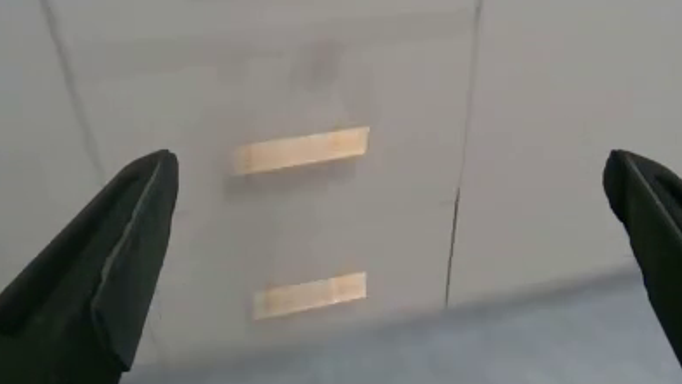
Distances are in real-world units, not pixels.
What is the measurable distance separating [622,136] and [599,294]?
0.325 meters

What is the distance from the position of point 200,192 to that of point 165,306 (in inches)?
7.57

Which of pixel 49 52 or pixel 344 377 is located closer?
pixel 49 52

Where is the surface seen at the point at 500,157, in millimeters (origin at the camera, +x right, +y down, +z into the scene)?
(215, -47, 759)

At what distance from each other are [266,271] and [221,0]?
368 mm

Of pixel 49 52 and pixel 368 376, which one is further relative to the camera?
pixel 368 376

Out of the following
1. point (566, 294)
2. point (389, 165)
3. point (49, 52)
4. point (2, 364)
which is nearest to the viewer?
point (2, 364)

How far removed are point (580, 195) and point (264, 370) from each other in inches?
21.66

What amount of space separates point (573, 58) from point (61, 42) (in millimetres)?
575

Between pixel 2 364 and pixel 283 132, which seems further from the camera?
pixel 283 132

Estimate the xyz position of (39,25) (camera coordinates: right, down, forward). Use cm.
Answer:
(-26.8, -14.8, 50.5)

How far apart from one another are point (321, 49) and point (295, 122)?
0.090 m

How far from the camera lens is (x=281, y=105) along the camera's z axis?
62.2 cm

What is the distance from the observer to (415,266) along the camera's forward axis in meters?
0.841

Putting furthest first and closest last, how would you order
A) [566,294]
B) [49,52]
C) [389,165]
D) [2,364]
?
1. [566,294]
2. [389,165]
3. [49,52]
4. [2,364]

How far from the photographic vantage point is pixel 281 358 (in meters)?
0.895

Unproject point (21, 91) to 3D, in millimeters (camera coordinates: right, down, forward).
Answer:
(-300, -95, 536)

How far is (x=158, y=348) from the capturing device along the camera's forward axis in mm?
804

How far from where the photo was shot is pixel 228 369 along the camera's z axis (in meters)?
0.881

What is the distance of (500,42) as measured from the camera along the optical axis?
0.654 metres

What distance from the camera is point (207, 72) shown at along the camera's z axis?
57.7 cm

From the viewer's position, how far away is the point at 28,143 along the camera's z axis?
569 mm

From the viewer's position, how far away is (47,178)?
0.596m
